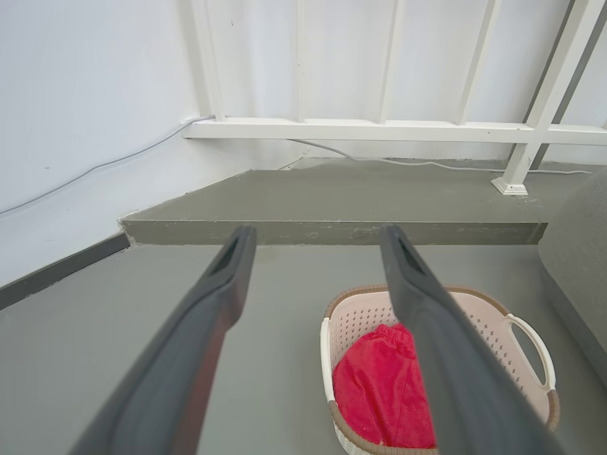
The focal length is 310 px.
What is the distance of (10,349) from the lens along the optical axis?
0.558 metres

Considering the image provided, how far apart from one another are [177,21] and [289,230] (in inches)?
19.67

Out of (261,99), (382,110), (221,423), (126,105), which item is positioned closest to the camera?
(221,423)

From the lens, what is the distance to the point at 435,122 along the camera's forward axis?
0.742m

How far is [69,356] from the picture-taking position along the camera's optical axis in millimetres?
551

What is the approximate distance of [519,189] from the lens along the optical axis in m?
0.832

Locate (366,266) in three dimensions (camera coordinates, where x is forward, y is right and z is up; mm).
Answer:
(721, 147, -90)

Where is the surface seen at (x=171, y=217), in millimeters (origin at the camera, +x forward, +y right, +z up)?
(741, -316, 26)

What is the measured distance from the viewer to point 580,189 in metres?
0.518

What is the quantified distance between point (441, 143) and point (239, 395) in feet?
3.023

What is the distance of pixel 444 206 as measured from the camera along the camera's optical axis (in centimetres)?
78.3

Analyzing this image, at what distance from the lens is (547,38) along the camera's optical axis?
800 millimetres

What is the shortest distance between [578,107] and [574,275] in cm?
69.8

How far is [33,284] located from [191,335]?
80.6 cm

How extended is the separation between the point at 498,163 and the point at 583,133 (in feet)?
0.857

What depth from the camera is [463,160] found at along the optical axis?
3.262ft

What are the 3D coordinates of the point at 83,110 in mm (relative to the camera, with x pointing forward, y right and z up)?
(565, -413, 220)

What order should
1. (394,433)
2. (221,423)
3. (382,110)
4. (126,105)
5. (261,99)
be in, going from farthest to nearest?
(261,99) > (382,110) > (126,105) > (221,423) > (394,433)

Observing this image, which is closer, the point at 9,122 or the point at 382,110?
the point at 9,122

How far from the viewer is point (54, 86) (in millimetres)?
518

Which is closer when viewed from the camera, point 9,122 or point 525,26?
point 9,122

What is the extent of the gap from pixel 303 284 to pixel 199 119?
0.456 meters
